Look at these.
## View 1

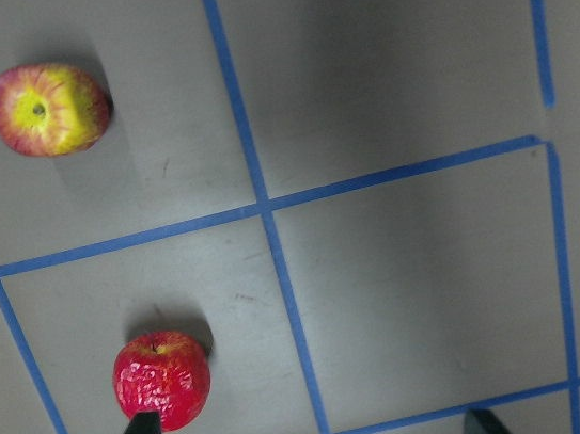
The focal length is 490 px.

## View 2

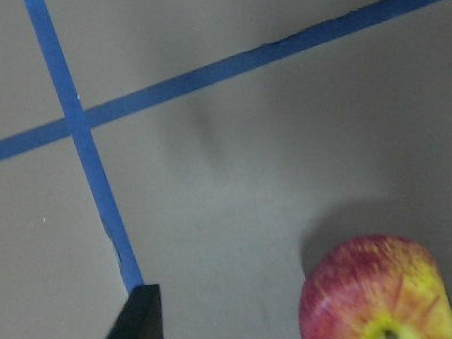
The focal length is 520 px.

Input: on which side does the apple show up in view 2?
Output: Right
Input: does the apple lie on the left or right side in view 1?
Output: Left
